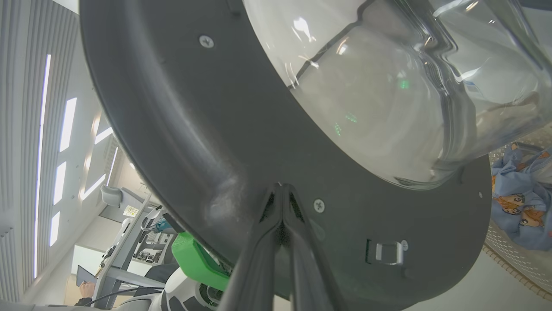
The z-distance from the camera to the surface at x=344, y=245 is 12 centimeters.
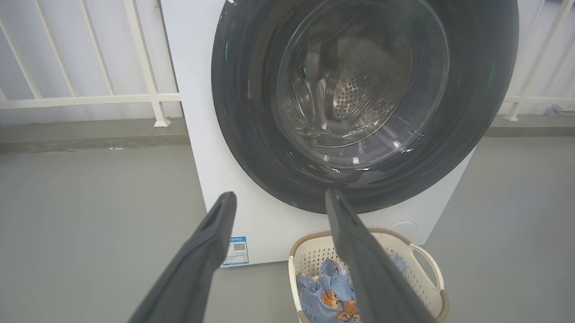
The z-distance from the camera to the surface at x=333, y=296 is 43 centimeters.
